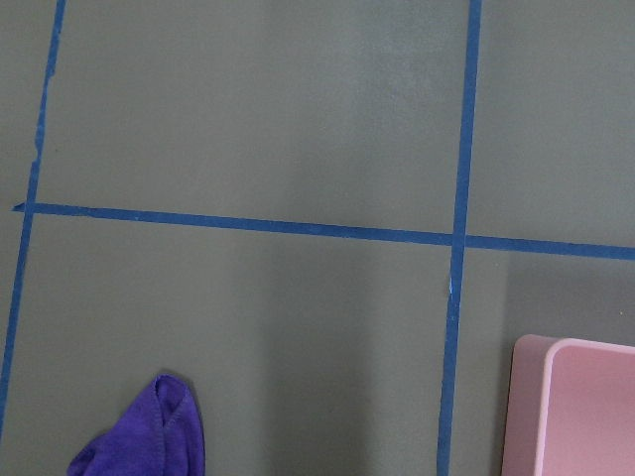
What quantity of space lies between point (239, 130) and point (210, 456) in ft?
0.964

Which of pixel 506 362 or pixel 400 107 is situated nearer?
pixel 506 362

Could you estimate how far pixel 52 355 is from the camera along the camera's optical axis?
0.433m

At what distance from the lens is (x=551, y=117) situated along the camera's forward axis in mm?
384

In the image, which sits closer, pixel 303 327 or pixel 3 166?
pixel 303 327

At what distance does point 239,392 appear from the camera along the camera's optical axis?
405 mm

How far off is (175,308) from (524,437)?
11.78 inches

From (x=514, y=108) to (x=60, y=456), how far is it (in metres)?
0.514

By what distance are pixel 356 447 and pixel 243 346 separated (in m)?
0.129

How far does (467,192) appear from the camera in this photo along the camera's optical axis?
38.9cm

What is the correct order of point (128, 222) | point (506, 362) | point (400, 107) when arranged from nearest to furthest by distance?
point (506, 362) < point (400, 107) < point (128, 222)

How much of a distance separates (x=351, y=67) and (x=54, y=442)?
44.2 centimetres

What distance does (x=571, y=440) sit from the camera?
35.8 centimetres

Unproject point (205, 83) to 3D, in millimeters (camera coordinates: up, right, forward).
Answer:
(144, -106, 432)

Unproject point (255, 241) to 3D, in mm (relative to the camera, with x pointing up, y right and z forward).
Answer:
(-4, -57, 413)

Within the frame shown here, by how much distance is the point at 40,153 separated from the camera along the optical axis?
17.78 inches

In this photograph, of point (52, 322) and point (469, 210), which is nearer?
point (469, 210)

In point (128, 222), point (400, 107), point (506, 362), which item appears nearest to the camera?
point (506, 362)

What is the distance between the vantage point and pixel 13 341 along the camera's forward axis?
1.443 feet

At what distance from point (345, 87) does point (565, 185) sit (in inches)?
8.02

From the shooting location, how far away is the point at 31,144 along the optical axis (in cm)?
45.4

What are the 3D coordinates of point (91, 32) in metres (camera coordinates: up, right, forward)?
(0.203, -0.225, 0.454)

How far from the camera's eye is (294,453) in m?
0.393
